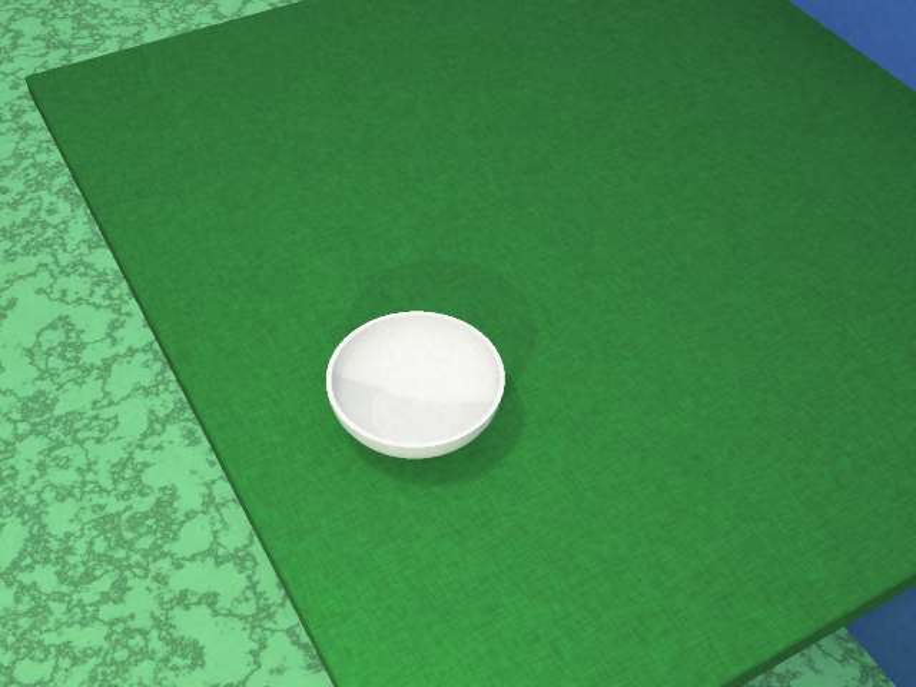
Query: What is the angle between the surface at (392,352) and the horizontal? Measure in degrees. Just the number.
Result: 48
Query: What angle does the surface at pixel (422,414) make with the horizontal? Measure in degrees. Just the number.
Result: 0
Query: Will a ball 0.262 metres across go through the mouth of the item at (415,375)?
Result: no
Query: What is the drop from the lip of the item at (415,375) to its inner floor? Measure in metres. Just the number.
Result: 0.049
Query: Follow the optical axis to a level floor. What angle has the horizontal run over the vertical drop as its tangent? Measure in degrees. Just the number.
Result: 42
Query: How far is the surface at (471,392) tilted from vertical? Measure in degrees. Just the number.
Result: 51
